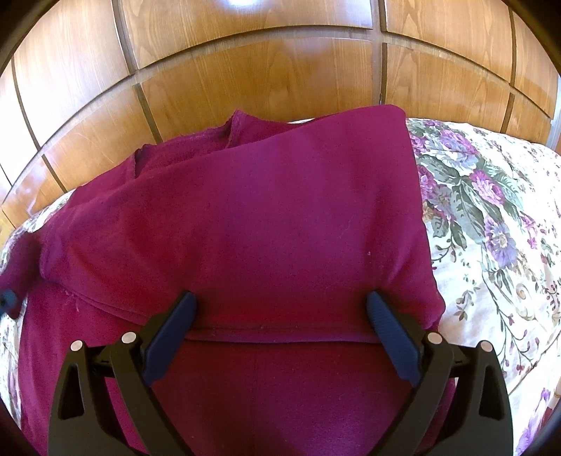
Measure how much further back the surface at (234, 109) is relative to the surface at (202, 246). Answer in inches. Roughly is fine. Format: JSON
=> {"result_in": 7}
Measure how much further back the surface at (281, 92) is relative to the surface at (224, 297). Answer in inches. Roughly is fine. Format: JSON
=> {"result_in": 6}
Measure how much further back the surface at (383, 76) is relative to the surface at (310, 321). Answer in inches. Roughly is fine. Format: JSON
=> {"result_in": 6}
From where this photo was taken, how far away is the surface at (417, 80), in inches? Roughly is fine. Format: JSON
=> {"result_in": 9}
